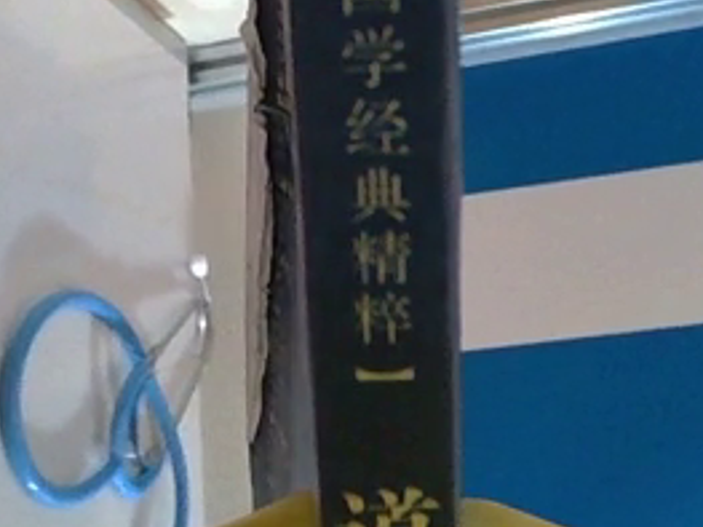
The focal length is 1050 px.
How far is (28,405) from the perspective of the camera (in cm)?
49.0

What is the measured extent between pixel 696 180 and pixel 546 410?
0.187 meters

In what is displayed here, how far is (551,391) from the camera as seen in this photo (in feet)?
2.338

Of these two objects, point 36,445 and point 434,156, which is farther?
point 36,445

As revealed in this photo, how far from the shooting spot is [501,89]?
0.760m

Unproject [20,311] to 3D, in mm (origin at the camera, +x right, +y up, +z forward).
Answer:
(-153, -21, 494)

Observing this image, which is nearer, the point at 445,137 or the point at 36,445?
the point at 445,137

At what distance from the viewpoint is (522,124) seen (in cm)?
75.0

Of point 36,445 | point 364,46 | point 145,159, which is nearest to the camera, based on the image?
point 364,46

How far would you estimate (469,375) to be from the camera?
2.387 ft

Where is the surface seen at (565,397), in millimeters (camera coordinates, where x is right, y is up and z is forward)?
(143, -88, 710)

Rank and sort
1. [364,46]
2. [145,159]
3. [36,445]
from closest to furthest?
[364,46] < [36,445] < [145,159]

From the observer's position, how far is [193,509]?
65.5 cm

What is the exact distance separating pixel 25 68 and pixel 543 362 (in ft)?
1.273

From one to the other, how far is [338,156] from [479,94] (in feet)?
2.365

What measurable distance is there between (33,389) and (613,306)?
391mm

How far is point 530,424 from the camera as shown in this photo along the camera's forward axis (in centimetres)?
71.2

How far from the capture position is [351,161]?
0.192ft

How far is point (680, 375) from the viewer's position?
0.694 m

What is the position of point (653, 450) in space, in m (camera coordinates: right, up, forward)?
(0.197, -0.121, 0.691)

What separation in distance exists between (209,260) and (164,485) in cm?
17.7

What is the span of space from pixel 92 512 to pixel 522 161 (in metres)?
0.379
